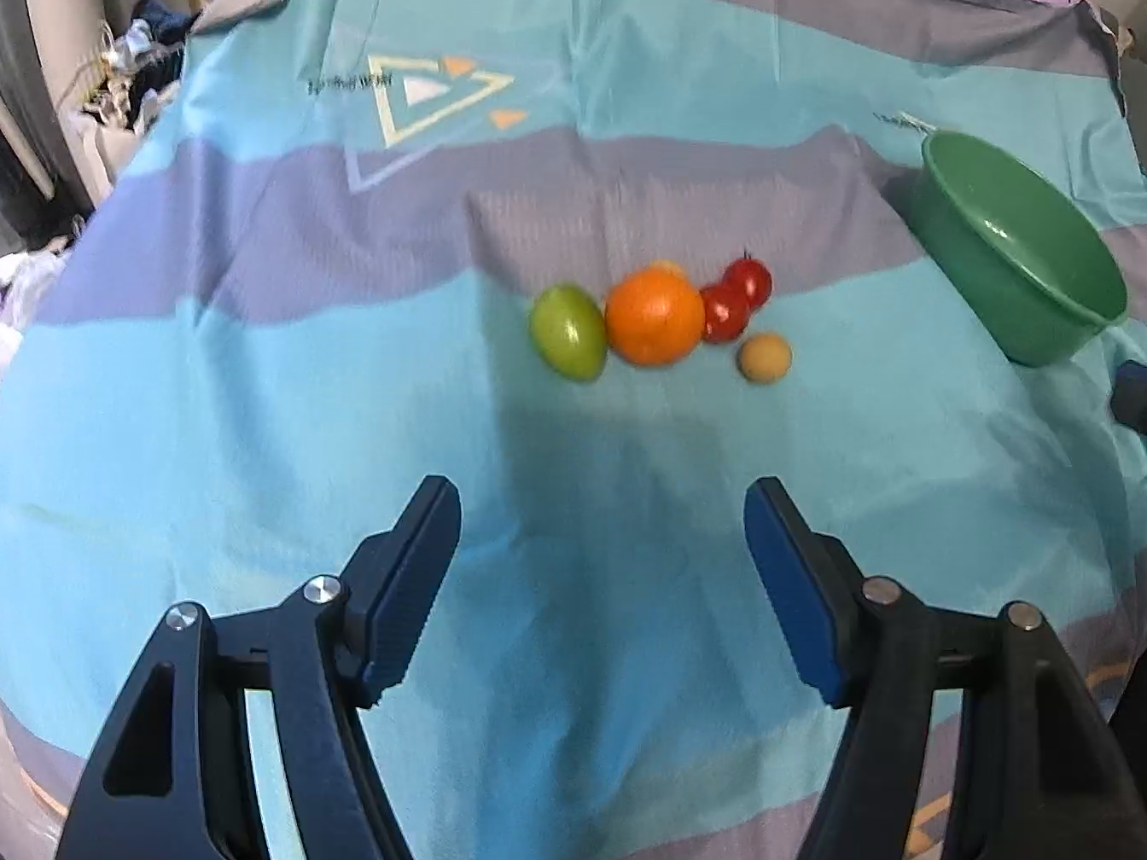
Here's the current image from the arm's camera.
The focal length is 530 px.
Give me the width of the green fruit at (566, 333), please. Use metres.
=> I'd say 0.034 metres.
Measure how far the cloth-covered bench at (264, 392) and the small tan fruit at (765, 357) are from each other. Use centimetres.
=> My estimate is 23.2 centimetres.
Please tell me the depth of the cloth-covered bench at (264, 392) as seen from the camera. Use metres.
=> Roughly 0.198 metres from the viewpoint.
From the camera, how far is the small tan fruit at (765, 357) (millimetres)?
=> The camera is 239 millimetres from the small tan fruit at (765, 357).
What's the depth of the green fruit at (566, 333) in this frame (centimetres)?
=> The camera is 22.3 centimetres from the green fruit at (566, 333).
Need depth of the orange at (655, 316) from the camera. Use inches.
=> About 8.8 inches.
